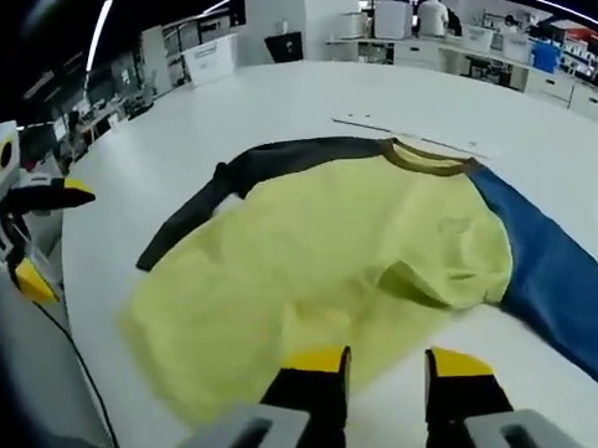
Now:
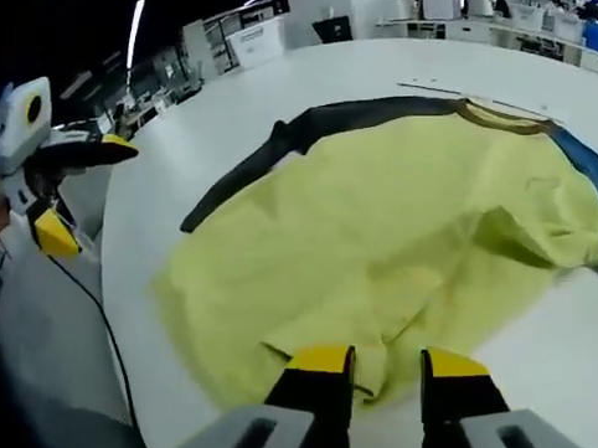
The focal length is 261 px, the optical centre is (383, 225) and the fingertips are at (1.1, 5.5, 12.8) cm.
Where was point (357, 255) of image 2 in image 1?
[285, 297]
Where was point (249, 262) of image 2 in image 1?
[200, 303]
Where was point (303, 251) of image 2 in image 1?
[242, 294]
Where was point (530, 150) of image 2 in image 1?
[447, 192]
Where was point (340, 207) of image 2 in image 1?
[270, 253]
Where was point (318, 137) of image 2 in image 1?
[255, 182]
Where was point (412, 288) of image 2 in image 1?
[327, 327]
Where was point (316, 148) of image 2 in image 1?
[253, 194]
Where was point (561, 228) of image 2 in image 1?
[462, 272]
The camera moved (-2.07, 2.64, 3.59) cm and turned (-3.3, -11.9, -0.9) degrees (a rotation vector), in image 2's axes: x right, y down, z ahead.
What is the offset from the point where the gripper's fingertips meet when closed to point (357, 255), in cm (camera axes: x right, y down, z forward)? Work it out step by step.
In image 1: (285, 297)
Lens distortion: too large to triangulate
Estimated depth ≈ 17.4 cm
Right of the camera = (x - centre x) · depth / focal length = (357 - 383) · 17.4 / 261 = -1.7 cm
Down from the camera = (y - centre y) · depth / focal length = (255 - 225) · 17.4 / 261 = 2.0 cm
From the fingertips = (right, down, depth) - fingertips = (-1.7, 2.0, 17.4) - (1.1, 5.5, 12.8) = (-2.8, -3.5, 4.6) cm
Between the fingers? no
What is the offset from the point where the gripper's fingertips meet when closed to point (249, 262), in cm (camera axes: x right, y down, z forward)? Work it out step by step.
In image 1: (200, 303)
Lens distortion: too large to triangulate
Estimated depth ≈ 18.1 cm
Right of the camera ≈ -10.3 cm
Down from the camera ≈ 2.8 cm
From the fingertips = (right, down, depth) - fingertips = (-10.3, 2.8, 18.1) - (1.1, 5.5, 12.8) = (-11.4, -2.7, 5.3) cm
Between the fingers? no
